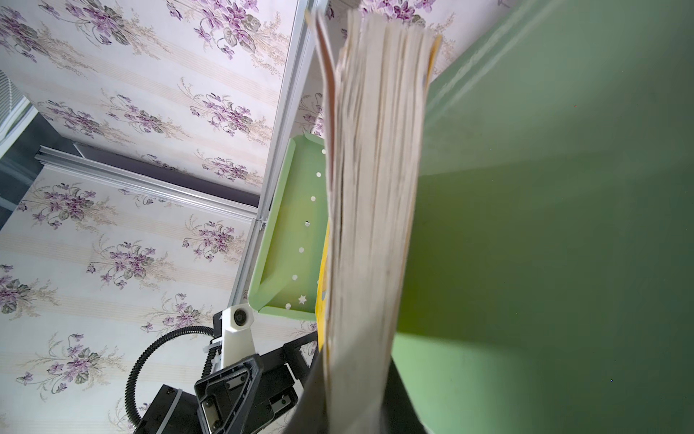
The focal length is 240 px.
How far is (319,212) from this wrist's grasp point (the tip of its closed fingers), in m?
0.214

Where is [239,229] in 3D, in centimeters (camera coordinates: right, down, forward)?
(-37.1, 4.5, 80.4)

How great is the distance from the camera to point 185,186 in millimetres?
773

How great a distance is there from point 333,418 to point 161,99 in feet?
2.176

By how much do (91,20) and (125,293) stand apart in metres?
0.578

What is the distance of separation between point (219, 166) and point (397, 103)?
77.9 cm

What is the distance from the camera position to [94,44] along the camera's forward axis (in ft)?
1.394

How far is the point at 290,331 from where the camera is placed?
30.65 inches

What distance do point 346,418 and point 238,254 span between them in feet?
2.639

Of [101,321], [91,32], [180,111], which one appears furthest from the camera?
[101,321]

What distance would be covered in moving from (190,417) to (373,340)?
368mm

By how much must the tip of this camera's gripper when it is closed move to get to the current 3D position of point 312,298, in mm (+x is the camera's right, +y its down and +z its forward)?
(-44, 41, 188)

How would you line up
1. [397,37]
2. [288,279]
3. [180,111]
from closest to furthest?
[397,37] → [288,279] → [180,111]

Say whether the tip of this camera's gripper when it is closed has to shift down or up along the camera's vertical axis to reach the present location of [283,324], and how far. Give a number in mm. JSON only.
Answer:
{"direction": "down", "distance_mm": 277}

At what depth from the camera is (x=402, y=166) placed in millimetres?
67

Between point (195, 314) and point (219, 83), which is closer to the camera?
point (219, 83)

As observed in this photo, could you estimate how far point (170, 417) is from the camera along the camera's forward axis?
290mm

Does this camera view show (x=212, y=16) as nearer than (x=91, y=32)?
Yes

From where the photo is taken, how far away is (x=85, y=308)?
0.605 metres

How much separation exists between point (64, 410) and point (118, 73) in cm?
69.2

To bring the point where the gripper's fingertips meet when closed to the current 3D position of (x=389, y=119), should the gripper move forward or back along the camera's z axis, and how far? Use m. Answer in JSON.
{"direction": "back", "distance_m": 0.029}

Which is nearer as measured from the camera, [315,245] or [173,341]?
[315,245]

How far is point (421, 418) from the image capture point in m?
0.100

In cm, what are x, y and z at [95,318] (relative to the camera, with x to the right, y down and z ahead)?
(-63.8, 24.1, 60.8)

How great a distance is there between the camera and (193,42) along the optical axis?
1.299 ft

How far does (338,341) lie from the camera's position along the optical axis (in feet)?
0.216

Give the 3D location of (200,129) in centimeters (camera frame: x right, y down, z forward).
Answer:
(-36.4, -19.2, 58.6)
